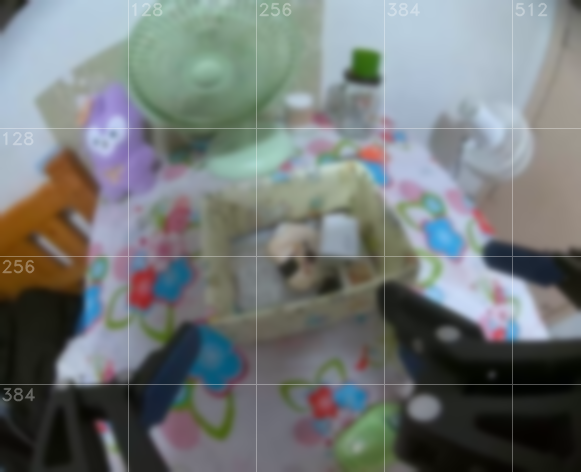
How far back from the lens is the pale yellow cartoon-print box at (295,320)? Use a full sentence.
The pale yellow cartoon-print box at (295,320) lies at roughly 0.213 meters from the camera.
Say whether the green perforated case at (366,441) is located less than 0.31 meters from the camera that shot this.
Yes.
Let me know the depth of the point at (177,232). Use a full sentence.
Along the camera's viewing axis, the point at (177,232) is 0.369 meters out.
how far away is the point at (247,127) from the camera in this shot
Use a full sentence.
From the lens, the point at (247,127) is about 0.420 meters away.
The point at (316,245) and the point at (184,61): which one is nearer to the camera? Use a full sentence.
From the camera's viewpoint, the closer of the point at (316,245) and the point at (184,61) is the point at (184,61).
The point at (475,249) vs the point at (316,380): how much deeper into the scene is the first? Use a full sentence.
Relative to the point at (316,380), the point at (475,249) is further back by 0.081 meters.
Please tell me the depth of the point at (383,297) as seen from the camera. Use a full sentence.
The picture puts the point at (383,297) at a depth of 0.098 meters.
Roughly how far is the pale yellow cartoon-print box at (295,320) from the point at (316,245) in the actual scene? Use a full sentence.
The 3D distance between the pale yellow cartoon-print box at (295,320) and the point at (316,245) comes to 0.118 meters.
